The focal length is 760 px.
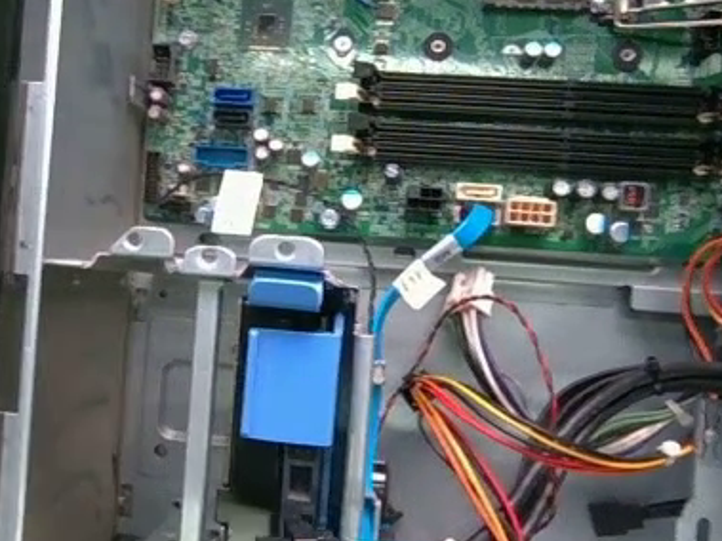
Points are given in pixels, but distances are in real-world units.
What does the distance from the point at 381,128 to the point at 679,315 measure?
142 millimetres

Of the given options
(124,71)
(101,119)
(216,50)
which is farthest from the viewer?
(216,50)

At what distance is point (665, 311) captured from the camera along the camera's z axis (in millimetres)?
322

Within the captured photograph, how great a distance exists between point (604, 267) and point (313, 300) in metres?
0.189

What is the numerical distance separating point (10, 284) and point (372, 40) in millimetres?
199

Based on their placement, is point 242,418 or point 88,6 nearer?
point 242,418

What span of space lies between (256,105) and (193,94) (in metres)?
0.027

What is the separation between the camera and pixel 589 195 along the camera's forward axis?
303 millimetres

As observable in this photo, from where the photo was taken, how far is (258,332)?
0.564 feet

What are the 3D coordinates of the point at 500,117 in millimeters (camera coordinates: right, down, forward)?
(54, -61, 309)

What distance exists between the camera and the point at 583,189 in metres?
0.302

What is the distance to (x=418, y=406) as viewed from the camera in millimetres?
284

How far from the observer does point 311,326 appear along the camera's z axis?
6.94 inches

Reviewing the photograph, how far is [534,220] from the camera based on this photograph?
0.308 meters

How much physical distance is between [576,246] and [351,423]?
16.3cm

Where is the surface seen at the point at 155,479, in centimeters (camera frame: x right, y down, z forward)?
(-9.1, 9.2, 32.2)

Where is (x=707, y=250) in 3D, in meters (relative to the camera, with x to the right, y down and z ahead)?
(0.131, -0.007, 0.304)

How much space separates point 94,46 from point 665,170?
220 mm

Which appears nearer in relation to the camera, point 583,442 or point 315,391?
point 315,391

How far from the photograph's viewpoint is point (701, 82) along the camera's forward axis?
1.034ft

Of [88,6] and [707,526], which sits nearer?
[88,6]

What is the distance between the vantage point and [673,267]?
322mm

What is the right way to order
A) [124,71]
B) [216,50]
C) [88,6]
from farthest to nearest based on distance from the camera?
[216,50], [124,71], [88,6]
